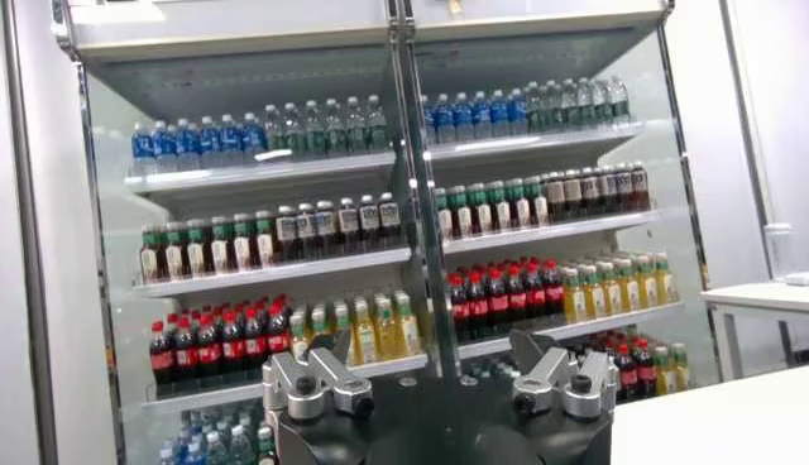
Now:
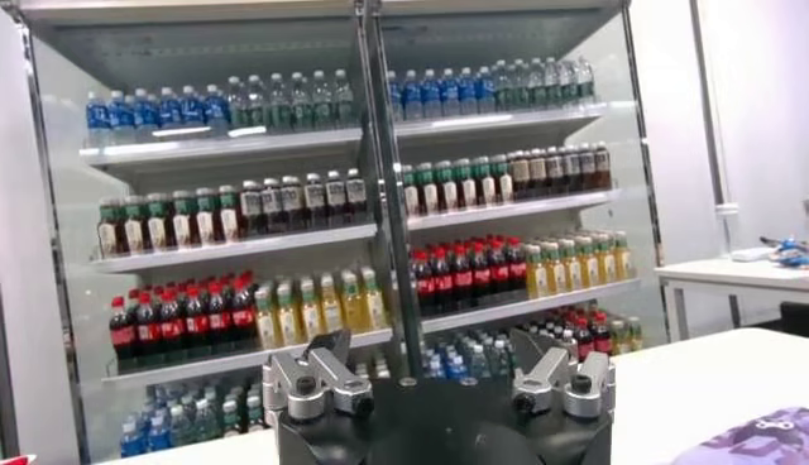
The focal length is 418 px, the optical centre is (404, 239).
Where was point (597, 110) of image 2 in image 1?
[632, 129]
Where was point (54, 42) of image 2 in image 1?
[106, 77]
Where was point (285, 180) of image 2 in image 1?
[319, 204]
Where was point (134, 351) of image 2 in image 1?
[172, 376]
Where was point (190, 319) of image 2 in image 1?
[226, 343]
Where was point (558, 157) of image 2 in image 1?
[593, 177]
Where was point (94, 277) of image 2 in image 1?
[135, 302]
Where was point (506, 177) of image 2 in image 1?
[540, 199]
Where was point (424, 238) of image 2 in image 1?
[458, 261]
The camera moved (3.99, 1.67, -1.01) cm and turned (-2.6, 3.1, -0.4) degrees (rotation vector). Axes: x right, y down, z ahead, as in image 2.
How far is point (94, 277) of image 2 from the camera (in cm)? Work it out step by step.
In image 1: (135, 302)
Lens distortion: small
Without the rotation = (135, 302) rotated by (2.6, -3.1, 0.4) degrees = (103, 283)
Disparity in x = 103 - 94 = 9 px, too small to triangulate
Estimated depth ≈ 128.3 cm
